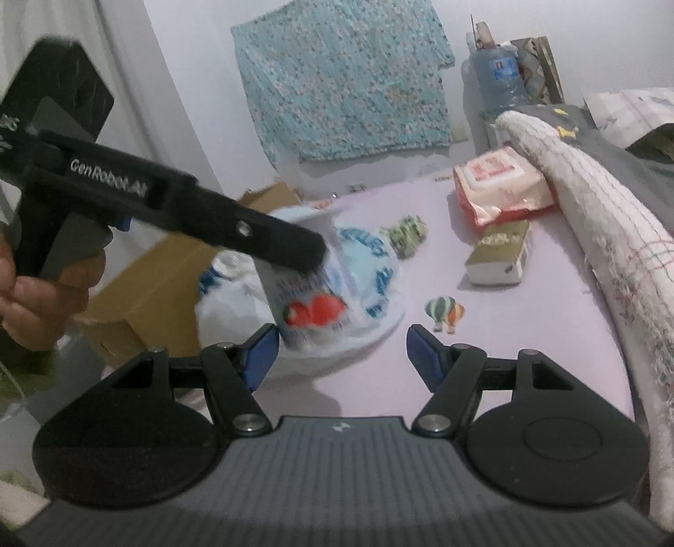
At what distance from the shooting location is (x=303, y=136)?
2.359 m

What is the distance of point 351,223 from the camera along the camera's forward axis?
24.26 inches

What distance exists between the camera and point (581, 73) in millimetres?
1460

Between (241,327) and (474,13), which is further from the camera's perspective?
(474,13)

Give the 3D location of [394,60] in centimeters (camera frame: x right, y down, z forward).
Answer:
(36.9, -138.1, 188.1)

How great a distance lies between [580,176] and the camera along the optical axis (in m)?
0.258

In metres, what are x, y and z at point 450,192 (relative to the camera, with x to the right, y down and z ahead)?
(0.208, -0.126, 0.573)

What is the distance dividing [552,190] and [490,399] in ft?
0.940

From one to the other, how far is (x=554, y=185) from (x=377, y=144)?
209.4 centimetres

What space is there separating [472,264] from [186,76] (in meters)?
2.305

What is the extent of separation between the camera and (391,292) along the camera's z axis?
0.312 meters

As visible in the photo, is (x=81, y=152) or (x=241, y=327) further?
(x=241, y=327)

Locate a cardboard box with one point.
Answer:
(160, 286)

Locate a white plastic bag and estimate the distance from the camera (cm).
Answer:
(371, 269), 30.9 cm

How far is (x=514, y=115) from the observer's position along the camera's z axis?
1.802 feet

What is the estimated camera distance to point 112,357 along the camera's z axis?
15.20 inches

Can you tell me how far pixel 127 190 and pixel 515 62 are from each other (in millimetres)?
2215

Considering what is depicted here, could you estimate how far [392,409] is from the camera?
0.733 feet
